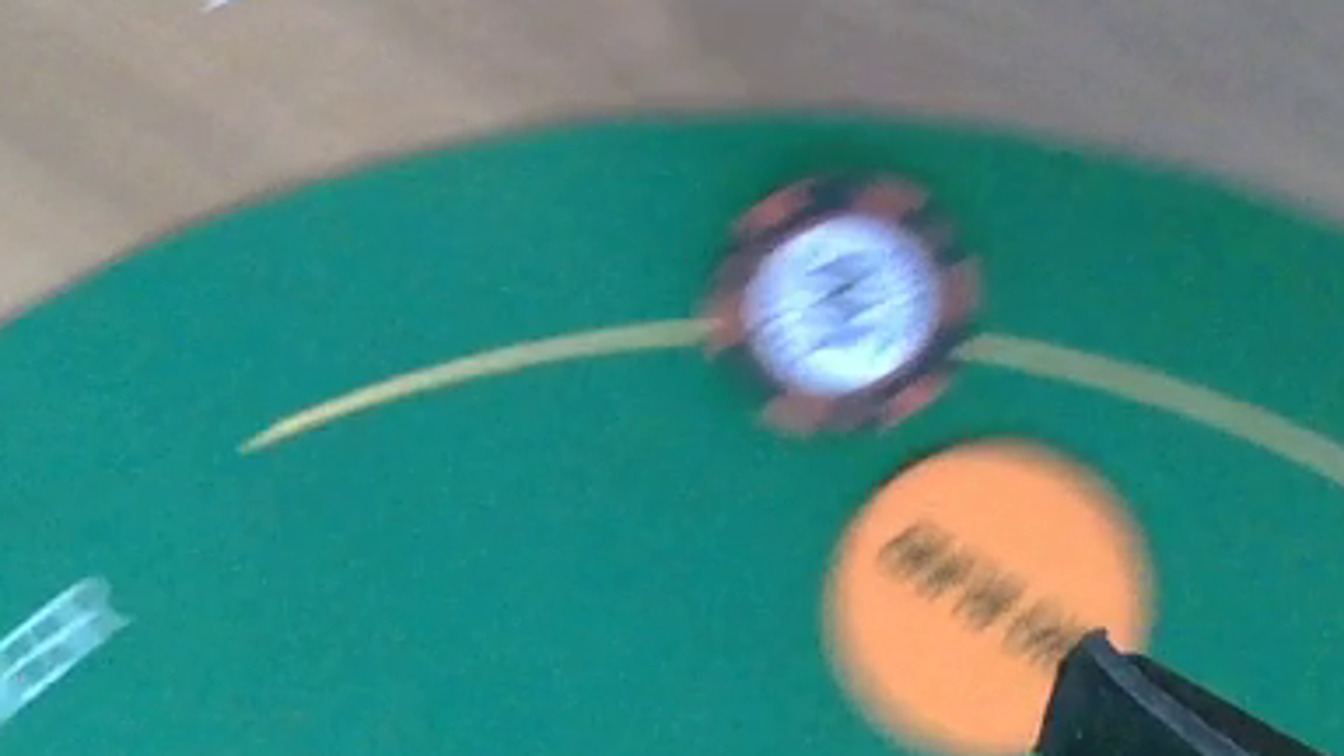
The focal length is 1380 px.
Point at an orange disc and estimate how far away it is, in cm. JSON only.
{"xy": [999, 551], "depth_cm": 21.8}
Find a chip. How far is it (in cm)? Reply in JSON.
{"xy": [841, 299], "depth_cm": 21.3}
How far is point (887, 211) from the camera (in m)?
0.215
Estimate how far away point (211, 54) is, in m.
0.229
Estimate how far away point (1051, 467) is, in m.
0.219
